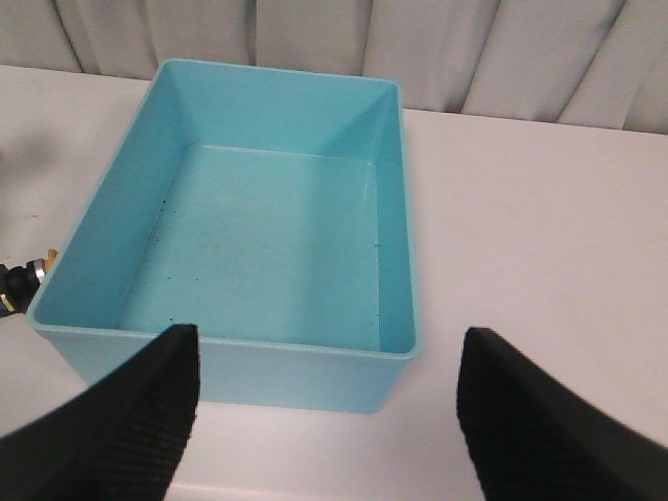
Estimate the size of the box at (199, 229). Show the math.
Physical size ≈ 23.6 cm
Endpoints: (82, 218), (410, 251)
Size in pixels = √((410 − 82)² + (251 − 218)²) = 330 px
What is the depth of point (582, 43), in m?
0.570
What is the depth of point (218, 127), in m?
0.558
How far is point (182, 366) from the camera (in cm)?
10.1
